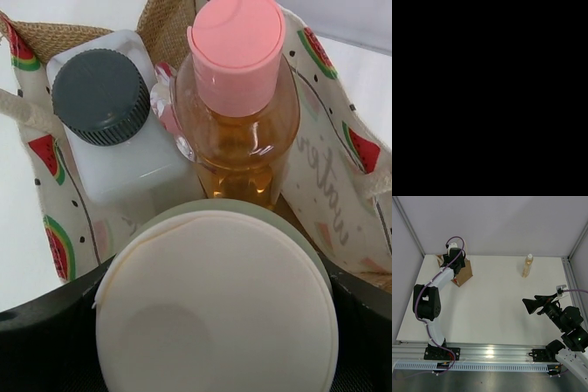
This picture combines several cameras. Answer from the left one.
(1) Please estimate how far the pink cap at (238, 105) lies from the cream bottle at (216, 315). Answer in cm.
Solution: Looks like 6.7 cm.
(2) Please tell me the depth of the pink cap at (238, 105) as seen from the camera. Answer in cm.
Solution: Roughly 11.0 cm.
(3) width of the dark cap at (111, 131)? Answer in cm.
Solution: It measures about 3.7 cm.
